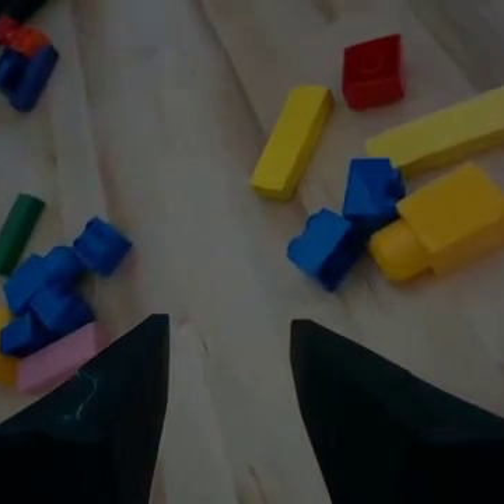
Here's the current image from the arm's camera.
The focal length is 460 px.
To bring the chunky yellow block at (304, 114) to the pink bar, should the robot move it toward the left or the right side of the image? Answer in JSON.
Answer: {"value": "left"}
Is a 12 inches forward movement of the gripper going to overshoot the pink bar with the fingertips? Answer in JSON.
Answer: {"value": true}
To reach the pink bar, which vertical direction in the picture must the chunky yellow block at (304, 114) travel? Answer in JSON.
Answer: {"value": "down"}
